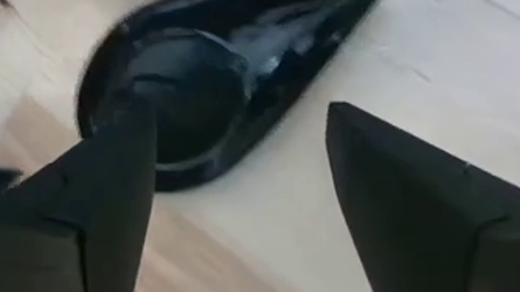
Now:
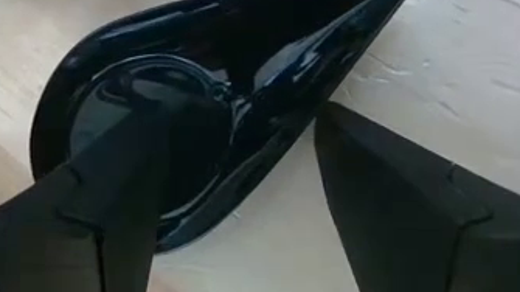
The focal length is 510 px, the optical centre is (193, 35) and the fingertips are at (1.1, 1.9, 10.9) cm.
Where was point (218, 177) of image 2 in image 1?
[230, 133]
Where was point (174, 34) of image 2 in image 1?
[202, 13]
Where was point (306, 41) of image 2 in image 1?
[310, 21]
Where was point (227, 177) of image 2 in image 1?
[238, 133]
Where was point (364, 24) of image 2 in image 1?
[356, 8]
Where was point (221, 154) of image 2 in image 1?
[234, 114]
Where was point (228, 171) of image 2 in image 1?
[240, 128]
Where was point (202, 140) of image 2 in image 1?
[219, 101]
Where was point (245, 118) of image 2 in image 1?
[256, 85]
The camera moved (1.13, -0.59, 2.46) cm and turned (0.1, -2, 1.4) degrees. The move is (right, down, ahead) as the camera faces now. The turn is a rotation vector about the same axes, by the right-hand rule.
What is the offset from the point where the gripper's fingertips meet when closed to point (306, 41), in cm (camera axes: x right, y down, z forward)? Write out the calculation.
In image 1: (310, 21)
Lens distortion: small
Corrected for the turn = (310, 21) rotated by (-0.1, 2, -1.4) degrees = (329, 19)
Disparity in x = 329 - 306 = 23 px
Pixels from centre = 329 - 193 = 136 px
Depth = (focal length * move right - pixels from centre * move ahead) / disparity = (510 * 1.13 - 136 * 2.46) / 23 = (576.3 - 334.56) / 23 = 241.74 / 23 = 10.5 cm
Right of the camera = (x - centre x) * depth / focal length = (306 - 193) * 10.5 / 510 = 2.3 cm
Down from the camera = (y - centre y) * depth / focal length = (41 - 35) * 10.5 / 510 = 0.1 cm
Offset = (right, down, depth) - fingertips = (2.3, 0.1, 10.5) - (1.1, 1.9, 10.9) = (1.2, -1.8, -0.4) cm
Between the fingers? maybe
